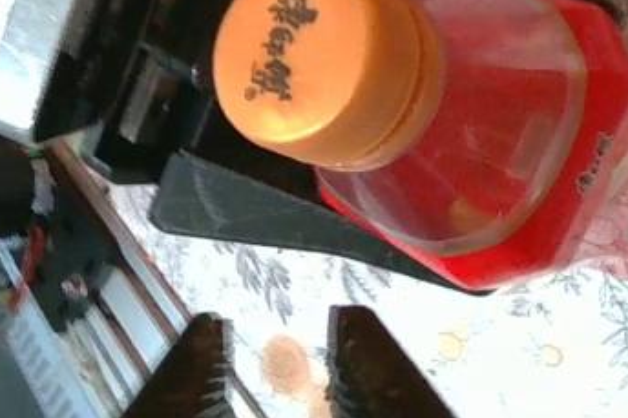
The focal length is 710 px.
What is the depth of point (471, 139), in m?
0.114
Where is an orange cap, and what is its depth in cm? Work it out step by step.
Pixel: (325, 52)
Edges: (222, 22), (435, 107)
Span in pixels = sqrt((435 - 222)**2 + (107 - 22)**2) = 229 px
Actual span ~ 3.3 cm
Depth = focal length * actual span / span in pixels = 710 * 3.3 / 229 = 10.2 cm
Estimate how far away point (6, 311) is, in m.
0.488
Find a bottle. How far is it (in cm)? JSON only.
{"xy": [471, 112], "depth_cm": 11.3}
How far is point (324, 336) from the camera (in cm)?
34.0
